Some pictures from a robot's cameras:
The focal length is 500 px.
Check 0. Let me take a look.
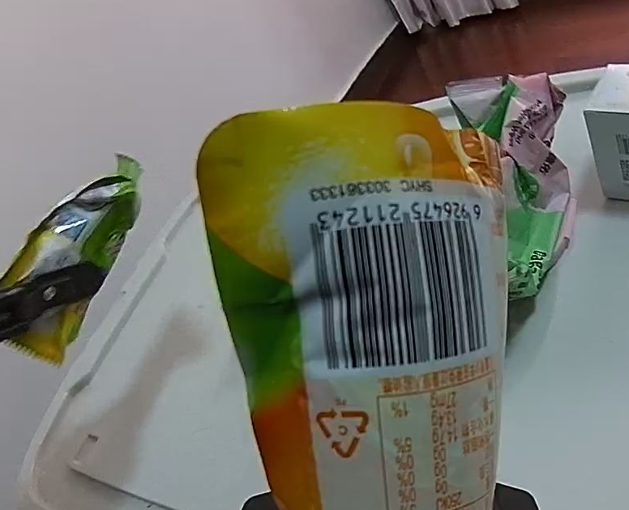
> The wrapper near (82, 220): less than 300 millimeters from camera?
yes
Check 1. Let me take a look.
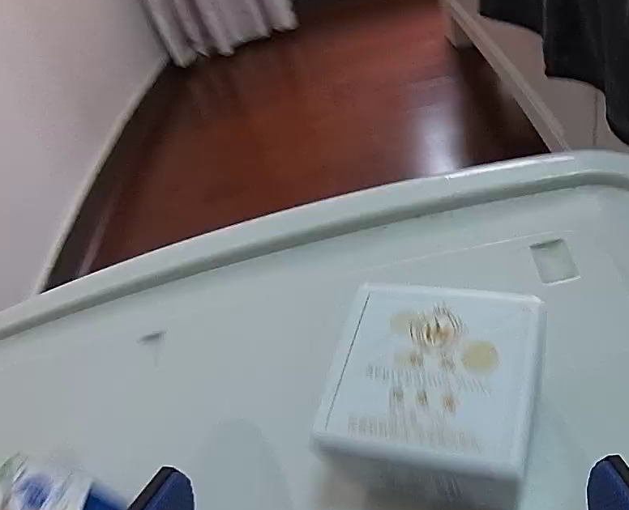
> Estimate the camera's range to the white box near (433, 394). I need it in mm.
129
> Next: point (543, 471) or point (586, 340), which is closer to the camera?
point (543, 471)
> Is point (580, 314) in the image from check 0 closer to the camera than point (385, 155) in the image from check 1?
yes
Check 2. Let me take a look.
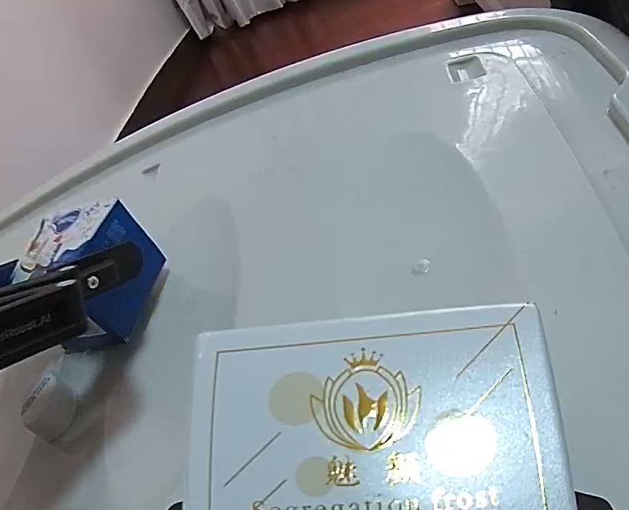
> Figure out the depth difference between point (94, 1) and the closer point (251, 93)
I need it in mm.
898
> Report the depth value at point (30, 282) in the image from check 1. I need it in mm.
900
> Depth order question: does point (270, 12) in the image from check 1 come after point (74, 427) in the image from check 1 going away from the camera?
yes
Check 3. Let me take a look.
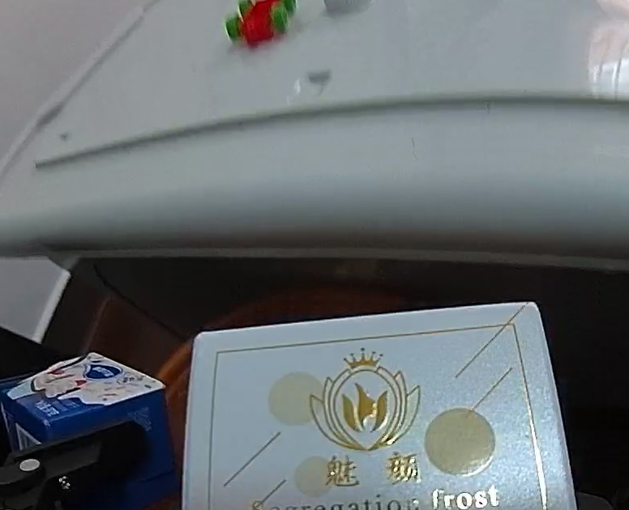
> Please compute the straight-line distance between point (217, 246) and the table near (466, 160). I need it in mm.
112
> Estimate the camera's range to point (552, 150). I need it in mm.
167
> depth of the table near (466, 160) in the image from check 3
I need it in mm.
179
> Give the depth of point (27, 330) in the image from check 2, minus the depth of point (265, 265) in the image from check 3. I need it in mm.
-125
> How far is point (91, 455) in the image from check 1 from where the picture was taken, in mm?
236
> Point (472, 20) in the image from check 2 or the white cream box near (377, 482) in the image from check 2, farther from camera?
point (472, 20) in the image from check 2
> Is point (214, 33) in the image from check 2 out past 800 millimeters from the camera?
yes
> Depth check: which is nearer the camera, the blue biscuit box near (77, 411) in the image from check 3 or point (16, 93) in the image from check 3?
blue biscuit box near (77, 411) in the image from check 3
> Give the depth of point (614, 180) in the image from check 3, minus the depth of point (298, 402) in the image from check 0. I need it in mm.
83
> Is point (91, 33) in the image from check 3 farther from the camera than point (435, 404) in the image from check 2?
yes
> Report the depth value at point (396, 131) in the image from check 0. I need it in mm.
62
